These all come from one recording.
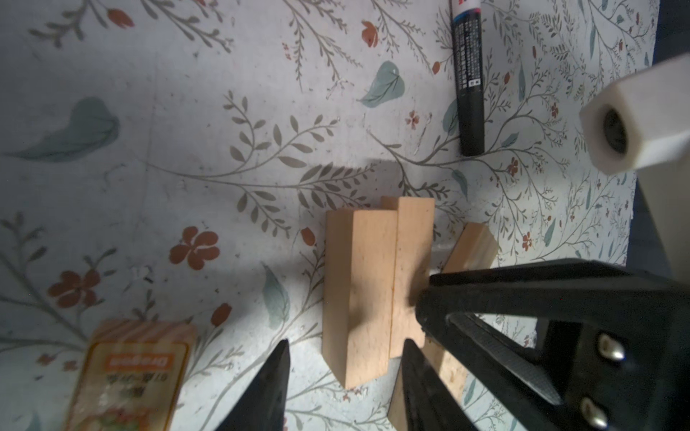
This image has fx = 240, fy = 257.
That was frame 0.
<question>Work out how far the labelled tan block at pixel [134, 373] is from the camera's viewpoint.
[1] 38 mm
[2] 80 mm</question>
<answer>2</answer>
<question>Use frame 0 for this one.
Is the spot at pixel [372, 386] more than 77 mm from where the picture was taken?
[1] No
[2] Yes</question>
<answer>2</answer>
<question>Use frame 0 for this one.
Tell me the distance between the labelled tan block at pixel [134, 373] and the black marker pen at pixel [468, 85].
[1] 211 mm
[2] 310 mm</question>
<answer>1</answer>
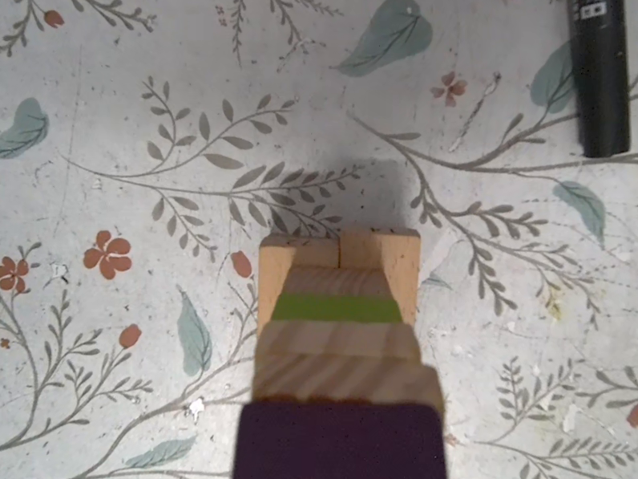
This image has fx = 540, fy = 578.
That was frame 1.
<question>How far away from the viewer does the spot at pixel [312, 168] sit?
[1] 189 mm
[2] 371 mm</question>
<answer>1</answer>
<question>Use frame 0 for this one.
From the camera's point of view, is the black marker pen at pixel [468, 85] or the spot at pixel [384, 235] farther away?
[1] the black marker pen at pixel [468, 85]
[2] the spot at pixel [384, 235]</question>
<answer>1</answer>
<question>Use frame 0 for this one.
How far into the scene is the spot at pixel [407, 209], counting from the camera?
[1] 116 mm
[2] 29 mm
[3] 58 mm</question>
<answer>1</answer>
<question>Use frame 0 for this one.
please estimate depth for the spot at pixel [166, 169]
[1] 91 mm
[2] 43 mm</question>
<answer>1</answer>
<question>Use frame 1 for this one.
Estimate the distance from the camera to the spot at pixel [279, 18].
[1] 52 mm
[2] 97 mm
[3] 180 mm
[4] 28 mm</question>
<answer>3</answer>
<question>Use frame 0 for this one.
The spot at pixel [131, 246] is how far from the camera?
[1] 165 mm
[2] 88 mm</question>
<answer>2</answer>
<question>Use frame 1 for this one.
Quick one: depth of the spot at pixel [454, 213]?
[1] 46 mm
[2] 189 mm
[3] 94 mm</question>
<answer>2</answer>
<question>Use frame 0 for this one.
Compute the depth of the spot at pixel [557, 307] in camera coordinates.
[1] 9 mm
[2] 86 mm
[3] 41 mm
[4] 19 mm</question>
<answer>2</answer>
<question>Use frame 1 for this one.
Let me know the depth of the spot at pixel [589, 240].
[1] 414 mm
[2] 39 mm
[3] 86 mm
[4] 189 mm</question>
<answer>4</answer>
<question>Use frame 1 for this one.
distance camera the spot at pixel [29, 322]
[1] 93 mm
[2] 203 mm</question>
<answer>2</answer>
